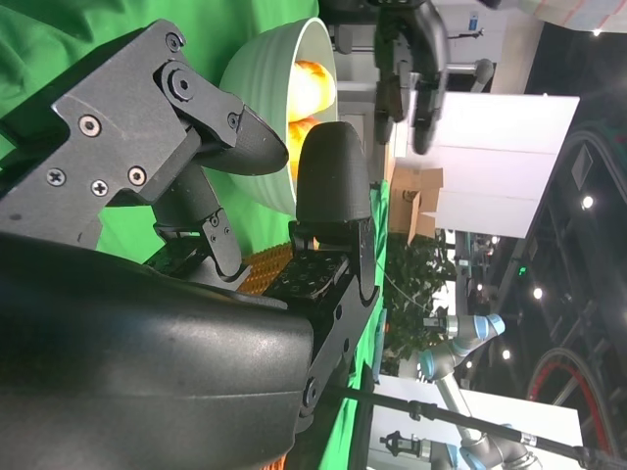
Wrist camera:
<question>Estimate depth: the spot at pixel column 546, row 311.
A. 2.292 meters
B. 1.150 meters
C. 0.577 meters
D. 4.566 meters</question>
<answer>D</answer>
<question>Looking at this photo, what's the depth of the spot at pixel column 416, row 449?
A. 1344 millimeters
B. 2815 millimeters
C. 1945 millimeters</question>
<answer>A</answer>
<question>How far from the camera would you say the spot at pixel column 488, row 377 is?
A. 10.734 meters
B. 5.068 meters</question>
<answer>B</answer>
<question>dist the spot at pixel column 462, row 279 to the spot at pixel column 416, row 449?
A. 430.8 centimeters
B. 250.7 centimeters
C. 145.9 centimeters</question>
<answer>A</answer>
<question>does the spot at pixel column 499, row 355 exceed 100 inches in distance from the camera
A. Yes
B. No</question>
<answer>A</answer>
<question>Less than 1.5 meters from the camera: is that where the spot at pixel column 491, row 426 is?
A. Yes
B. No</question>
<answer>A</answer>
